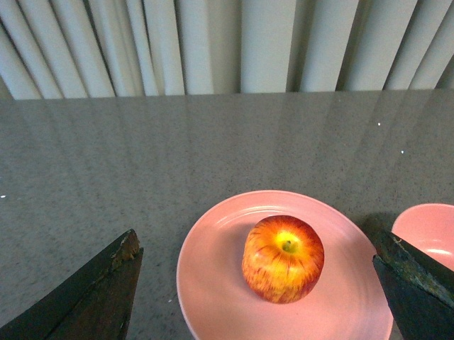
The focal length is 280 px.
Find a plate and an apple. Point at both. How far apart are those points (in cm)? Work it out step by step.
Plate: pixel (345, 307), depth ≈ 25.6 cm
Apple: pixel (284, 251), depth ≈ 22.7 cm
Gap in the image plane ≈ 8.6 cm
Depth gap = 25.6 − 22.7 = 2.9 cm
Straight-line distance = √(gap in the image plane² + depth gap²) = √(8.6² + 2.9²) = 9.1 cm
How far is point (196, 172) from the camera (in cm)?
40.5
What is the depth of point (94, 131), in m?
0.483
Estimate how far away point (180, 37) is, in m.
0.508
